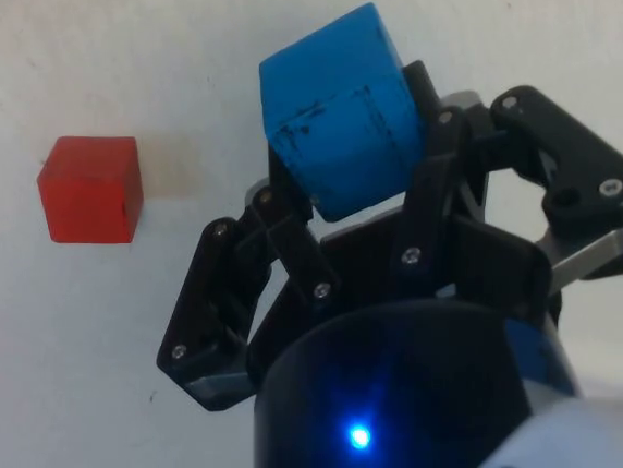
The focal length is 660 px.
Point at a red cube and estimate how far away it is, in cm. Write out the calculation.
Position in the image: (89, 181)
Edges: (90, 138), (90, 242)
Size in the image = 242 - 138 = 104 px
Actual size ≈ 6.5 cm
Distance from the camera = focal length * actual size / size in the image = 660 * 6.5 / 104 = 41.2 cm
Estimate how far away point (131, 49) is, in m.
0.385
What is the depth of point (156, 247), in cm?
47.6
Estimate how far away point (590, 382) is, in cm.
57.0
